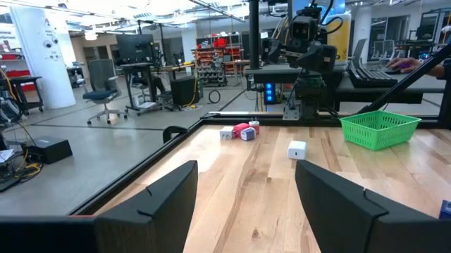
left or right from the gripper to the white cube located at (x=298, y=146): Right
fingers to the white cube located at (x=298, y=146) forward along the gripper's pointing direction: 38.0 centimetres
